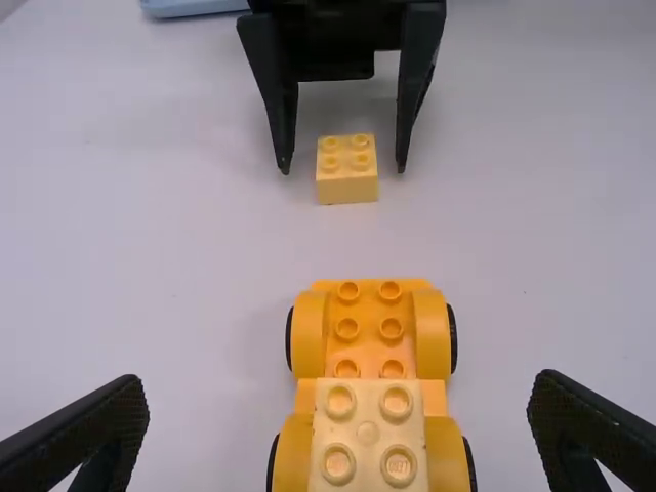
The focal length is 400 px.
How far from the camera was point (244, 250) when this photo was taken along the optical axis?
0.205 metres

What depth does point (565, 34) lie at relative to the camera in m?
0.305

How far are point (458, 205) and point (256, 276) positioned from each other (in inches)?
4.32

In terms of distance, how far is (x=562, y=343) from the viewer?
0.523ft

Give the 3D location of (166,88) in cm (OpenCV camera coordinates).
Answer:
(-13.4, -12.7, 31.4)

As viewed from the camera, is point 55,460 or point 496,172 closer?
point 55,460

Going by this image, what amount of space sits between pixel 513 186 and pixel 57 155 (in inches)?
11.61

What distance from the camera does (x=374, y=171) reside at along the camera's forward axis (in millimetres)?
204

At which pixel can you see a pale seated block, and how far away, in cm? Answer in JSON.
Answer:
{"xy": [368, 460], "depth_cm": 10.6}

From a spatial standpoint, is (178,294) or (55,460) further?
(178,294)

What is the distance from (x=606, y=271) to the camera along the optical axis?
0.177 metres

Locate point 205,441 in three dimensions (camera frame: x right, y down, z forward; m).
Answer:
(-0.050, 0.072, 0.150)

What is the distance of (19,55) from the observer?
1.248 feet

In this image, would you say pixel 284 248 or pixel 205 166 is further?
pixel 205 166

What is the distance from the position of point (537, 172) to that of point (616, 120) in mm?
71

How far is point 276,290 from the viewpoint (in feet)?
0.618

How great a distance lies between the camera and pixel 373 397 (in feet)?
0.380

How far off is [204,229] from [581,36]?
30.9 cm
